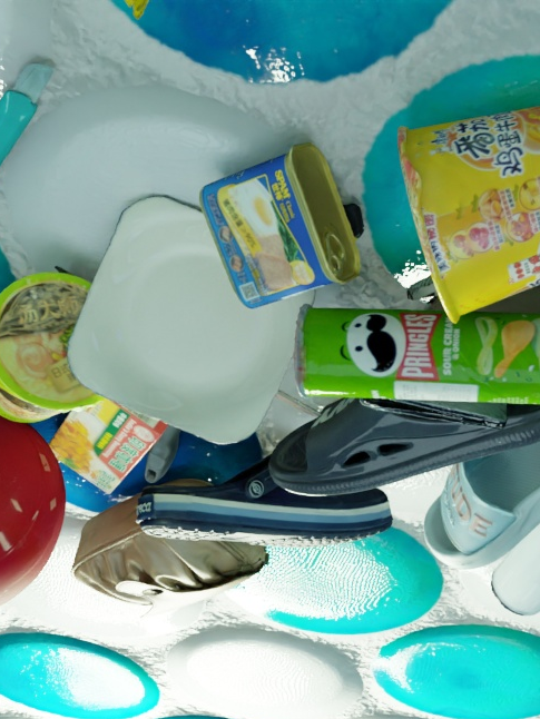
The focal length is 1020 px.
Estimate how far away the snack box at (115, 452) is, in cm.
95.4
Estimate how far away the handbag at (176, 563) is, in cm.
107.4
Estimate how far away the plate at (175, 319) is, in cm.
80.5
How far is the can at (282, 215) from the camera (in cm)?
74.2
